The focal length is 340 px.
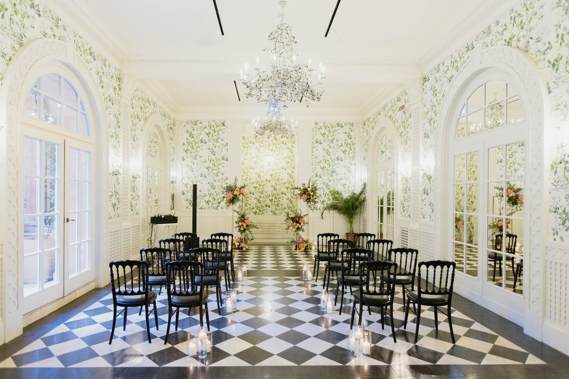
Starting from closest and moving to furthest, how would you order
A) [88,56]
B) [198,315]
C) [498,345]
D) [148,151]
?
[498,345] → [198,315] → [88,56] → [148,151]

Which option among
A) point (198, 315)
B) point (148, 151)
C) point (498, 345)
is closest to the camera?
point (498, 345)

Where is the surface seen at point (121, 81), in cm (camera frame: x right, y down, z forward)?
(-311, -206, 654)

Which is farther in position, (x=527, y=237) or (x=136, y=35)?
(x=136, y=35)

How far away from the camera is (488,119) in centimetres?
483

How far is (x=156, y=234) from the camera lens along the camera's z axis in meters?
8.43

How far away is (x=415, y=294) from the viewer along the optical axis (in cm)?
398

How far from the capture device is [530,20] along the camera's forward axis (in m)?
3.92

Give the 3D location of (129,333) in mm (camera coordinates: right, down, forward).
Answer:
(-1754, 1634, 3891)

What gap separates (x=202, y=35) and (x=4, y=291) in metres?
4.52

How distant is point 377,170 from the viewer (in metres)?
9.60

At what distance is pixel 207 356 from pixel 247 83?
333 centimetres

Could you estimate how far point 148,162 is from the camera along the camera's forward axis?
852 centimetres

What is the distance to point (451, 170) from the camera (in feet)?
18.7

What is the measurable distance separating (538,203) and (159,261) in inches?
259

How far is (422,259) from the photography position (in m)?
6.48

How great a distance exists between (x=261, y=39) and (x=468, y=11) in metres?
3.18

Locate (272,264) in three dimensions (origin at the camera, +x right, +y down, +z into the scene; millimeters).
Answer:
(-264, 1719, 7879)

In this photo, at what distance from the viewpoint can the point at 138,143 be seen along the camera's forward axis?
7.54 m

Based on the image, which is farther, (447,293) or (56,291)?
(56,291)

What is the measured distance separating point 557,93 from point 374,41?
306 centimetres

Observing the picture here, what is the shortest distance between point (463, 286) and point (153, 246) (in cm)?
686
